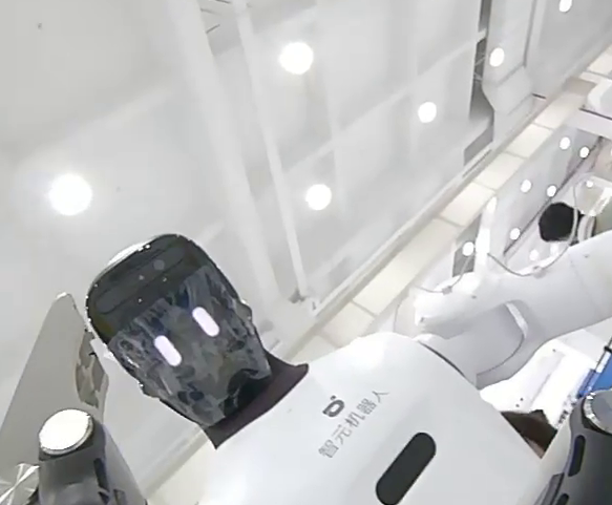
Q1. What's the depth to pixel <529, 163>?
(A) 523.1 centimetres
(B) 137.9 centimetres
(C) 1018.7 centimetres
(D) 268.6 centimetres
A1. A

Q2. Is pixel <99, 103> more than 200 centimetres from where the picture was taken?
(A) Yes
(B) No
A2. A

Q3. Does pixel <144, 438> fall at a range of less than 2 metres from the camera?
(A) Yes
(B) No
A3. B

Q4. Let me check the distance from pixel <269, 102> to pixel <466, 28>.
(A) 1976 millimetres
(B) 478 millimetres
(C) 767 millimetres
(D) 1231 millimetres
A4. A

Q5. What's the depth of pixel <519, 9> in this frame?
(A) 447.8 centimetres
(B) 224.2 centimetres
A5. A

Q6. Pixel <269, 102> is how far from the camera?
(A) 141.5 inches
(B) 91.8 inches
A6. A

